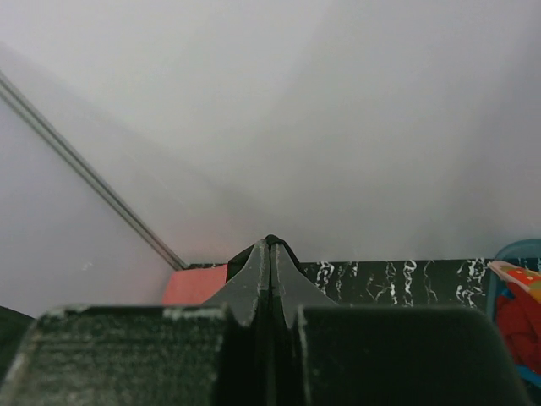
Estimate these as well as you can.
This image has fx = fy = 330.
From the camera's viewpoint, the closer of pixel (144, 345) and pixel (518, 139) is pixel (144, 345).
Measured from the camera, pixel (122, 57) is 61.8 cm away.
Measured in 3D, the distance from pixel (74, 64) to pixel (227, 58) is 34.0 cm.
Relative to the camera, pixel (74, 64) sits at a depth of 66.1 cm.
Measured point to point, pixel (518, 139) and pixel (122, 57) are 70.4 cm apart.
